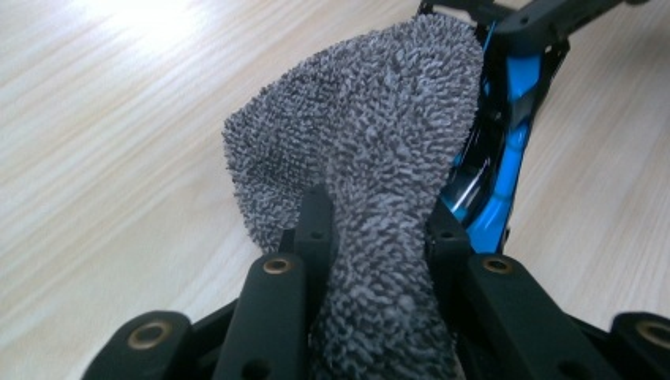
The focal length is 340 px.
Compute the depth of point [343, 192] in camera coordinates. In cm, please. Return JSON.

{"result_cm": 8.5}

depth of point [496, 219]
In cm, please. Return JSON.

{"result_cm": 12.4}

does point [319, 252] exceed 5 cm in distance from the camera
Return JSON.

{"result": true}

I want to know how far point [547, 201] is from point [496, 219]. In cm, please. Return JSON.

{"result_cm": 5.0}

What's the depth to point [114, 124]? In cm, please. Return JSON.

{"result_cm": 16.2}

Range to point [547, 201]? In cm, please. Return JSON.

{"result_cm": 15.6}

